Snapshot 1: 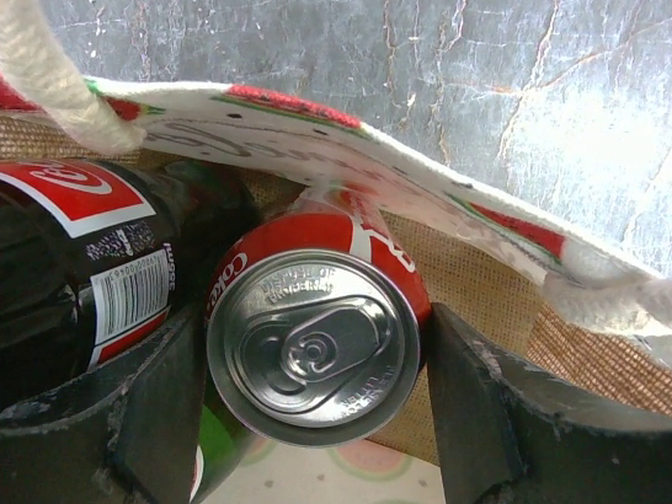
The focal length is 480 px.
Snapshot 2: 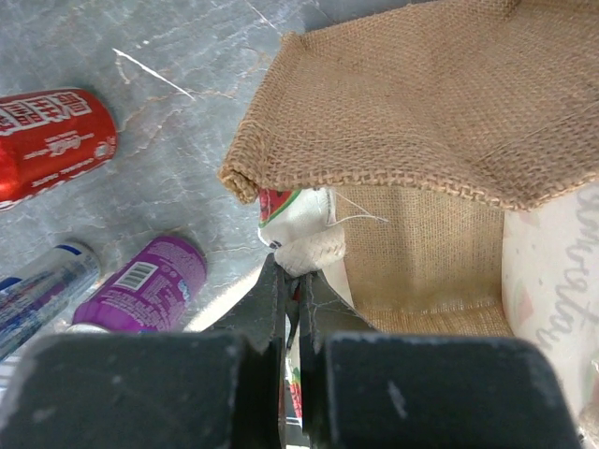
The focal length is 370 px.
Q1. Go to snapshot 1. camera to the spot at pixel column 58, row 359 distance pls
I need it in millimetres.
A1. It's about 87 millimeters away.

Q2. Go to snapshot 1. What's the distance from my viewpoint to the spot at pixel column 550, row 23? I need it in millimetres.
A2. Roughly 212 millimeters.

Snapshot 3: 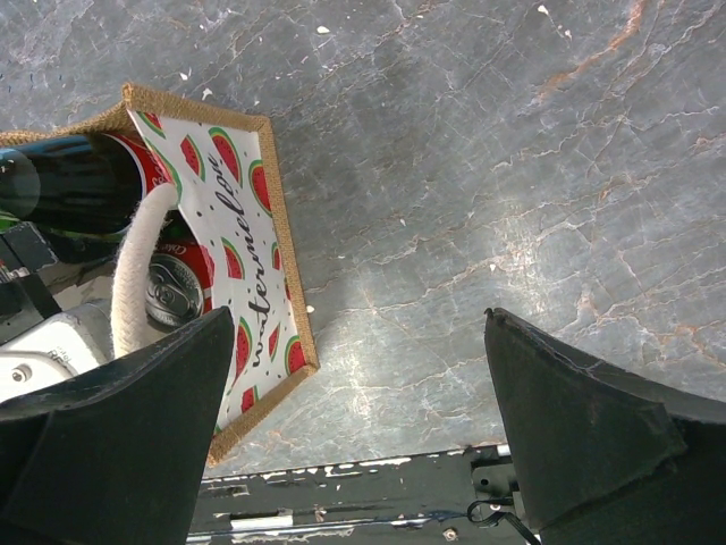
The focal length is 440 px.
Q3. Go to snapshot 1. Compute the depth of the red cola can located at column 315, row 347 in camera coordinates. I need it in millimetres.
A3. Maybe 119 millimeters.

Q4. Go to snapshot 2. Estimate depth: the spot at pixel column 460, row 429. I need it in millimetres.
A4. About 29 millimeters.

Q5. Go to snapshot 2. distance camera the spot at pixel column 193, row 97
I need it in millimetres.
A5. Estimated at 270 millimeters.

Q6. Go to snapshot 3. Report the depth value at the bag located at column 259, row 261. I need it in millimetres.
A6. Roughly 320 millimeters from the viewpoint.

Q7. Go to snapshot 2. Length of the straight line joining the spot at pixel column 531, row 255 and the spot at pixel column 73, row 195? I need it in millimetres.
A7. I'd say 372 millimeters.

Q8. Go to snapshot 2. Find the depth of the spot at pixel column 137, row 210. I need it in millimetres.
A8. Its depth is about 330 millimeters.

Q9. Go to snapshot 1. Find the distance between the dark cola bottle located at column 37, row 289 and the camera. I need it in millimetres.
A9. It's roughly 84 millimeters from the lens.

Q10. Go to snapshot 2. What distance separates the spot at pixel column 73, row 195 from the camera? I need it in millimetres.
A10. 338 millimeters from the camera.

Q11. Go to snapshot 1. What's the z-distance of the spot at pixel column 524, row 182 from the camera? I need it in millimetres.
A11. Looks like 225 millimeters.

